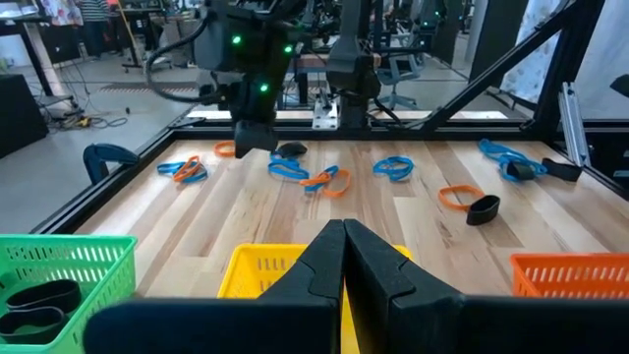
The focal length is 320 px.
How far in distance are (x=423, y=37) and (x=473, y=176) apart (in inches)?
58.44

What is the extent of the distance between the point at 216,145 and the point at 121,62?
229.55 inches

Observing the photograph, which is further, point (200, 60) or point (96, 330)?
point (200, 60)

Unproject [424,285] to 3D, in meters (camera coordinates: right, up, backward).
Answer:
(0.021, -0.021, -0.062)

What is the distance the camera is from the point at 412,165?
1.694 feet

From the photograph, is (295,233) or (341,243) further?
(295,233)

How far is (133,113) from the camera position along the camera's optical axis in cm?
362.2

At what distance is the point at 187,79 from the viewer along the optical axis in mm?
4628

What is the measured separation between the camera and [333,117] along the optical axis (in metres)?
0.675

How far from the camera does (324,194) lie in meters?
0.462

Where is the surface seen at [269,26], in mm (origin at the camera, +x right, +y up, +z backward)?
(-57, 185, -382)

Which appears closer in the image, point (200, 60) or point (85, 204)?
point (200, 60)

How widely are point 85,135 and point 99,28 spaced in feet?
8.363

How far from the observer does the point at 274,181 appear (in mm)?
496

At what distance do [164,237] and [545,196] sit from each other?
511 millimetres

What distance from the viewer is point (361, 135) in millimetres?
622

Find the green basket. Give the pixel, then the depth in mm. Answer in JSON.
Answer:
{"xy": [96, 258], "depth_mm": 303}

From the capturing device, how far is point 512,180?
48.0 cm
